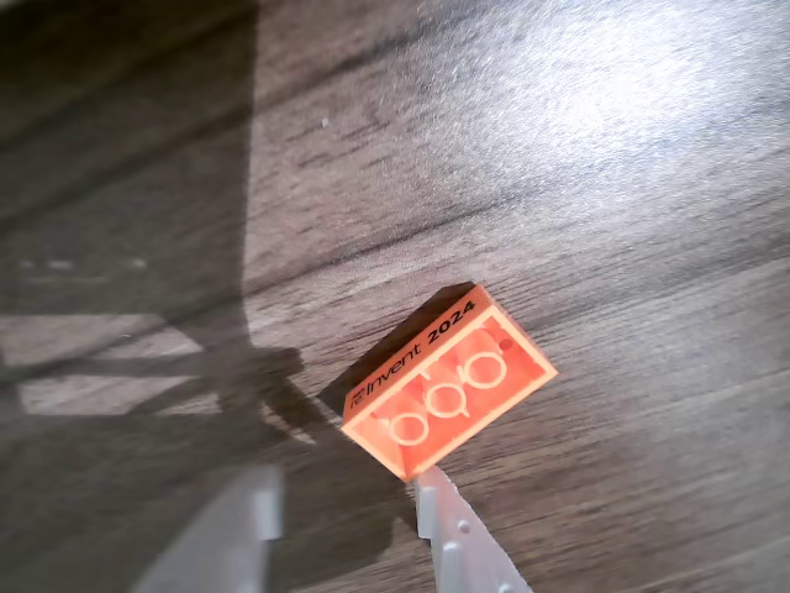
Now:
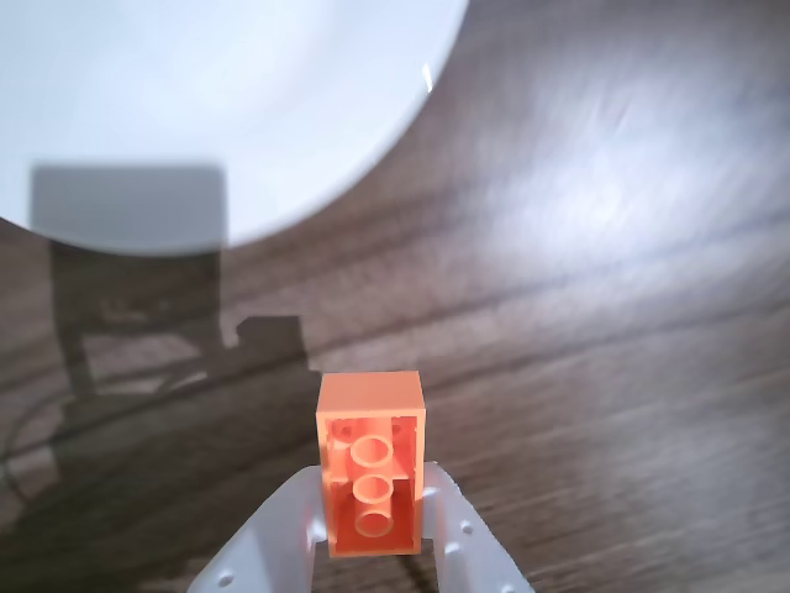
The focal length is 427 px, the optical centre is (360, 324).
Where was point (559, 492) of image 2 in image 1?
[709, 481]
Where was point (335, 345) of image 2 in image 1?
[331, 267]
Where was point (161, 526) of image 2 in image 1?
[86, 563]
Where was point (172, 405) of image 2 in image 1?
[57, 390]
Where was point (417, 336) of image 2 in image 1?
[487, 241]
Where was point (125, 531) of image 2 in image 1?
[36, 570]
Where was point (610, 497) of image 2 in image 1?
out of view
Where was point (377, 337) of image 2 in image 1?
[410, 248]
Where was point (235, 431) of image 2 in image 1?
[173, 425]
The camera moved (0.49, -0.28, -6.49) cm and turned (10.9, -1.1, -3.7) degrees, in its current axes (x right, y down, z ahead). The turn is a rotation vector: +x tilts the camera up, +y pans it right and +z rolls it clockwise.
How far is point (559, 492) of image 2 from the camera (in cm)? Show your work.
Same point in image 1: (709, 481)
Lens distortion: small
With the camera's turn undone = (709, 481) rotated by (-10.9, 1.1, 3.7) degrees = (745, 612)
Disparity in x = 745 - 559 = 186 px
Pixels from centre = 745 - 360 = 385 px
Depth = (focal length * move right - pixels from centre * move ahead) / disparity = (427 * 0.49 - 385 * (-6.49)) / 186 = (209.23 - (-2498.65)) / 186 = 2707.88 / 186 = 14.6 cm
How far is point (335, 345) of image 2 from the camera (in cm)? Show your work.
Same point in image 1: (331, 267)
Lens distortion: small
With the camera's turn undone = (331, 267) rotated by (-10.9, 1.1, 3.7) degrees = (341, 347)
Disparity in x = 341 - 335 = 6 px, too small to triangulate
Estimated depth: about 14.1 cm
